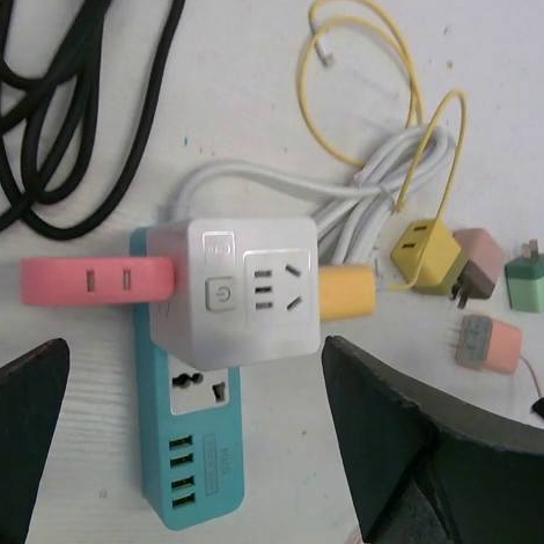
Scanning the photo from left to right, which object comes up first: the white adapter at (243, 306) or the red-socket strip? The red-socket strip.
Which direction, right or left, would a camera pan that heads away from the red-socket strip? Right.
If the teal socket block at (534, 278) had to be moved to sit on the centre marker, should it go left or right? Left.
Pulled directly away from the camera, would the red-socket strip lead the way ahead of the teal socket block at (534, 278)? No.
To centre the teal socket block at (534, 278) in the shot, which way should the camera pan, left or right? Right.
